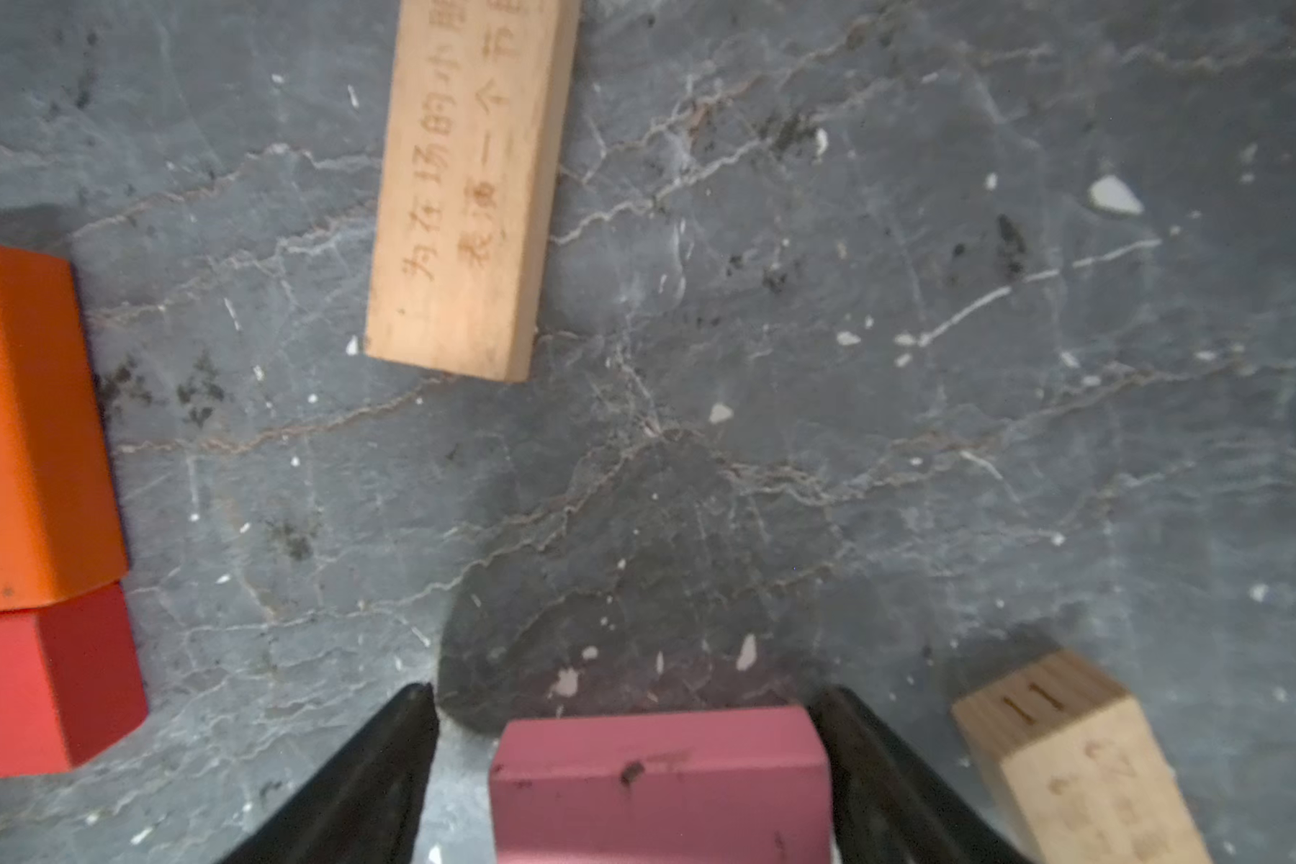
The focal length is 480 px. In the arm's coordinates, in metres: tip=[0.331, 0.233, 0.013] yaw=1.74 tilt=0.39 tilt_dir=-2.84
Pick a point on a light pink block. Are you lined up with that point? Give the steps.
Light pink block: pixel (659, 777)
Where the gripper would land: (636, 708)
Error right in the image ≈ 0.005 m
Error up in the image ≈ 0.000 m
Image right, in the arm's axes = (cos(yaw), sin(yaw)) = (cos(1.74), sin(1.74)) = (-0.168, 0.986)
Image up, in the arm's axes = (-sin(yaw), cos(yaw)) = (-0.986, -0.168)
Move = error right × image right + error up × image up = 0.005 × (-0.168, 0.986) + 0.000 × (-0.986, -0.168) = (-0.001, 0.005) m
Goal = tip + move = (0.331, 0.233) + (-0.001, 0.005) = (0.330, 0.238) m
Length of the move = √((-0.001)² + 0.005²) = 0.005 m
Lined up (within 0.02 m)? 0.005 < 0.02, so yes
